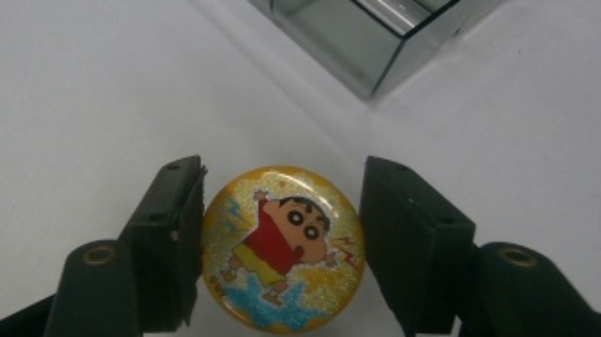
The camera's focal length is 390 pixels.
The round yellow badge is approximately 4 centimetres in width.
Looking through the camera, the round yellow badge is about 9 centimetres away.
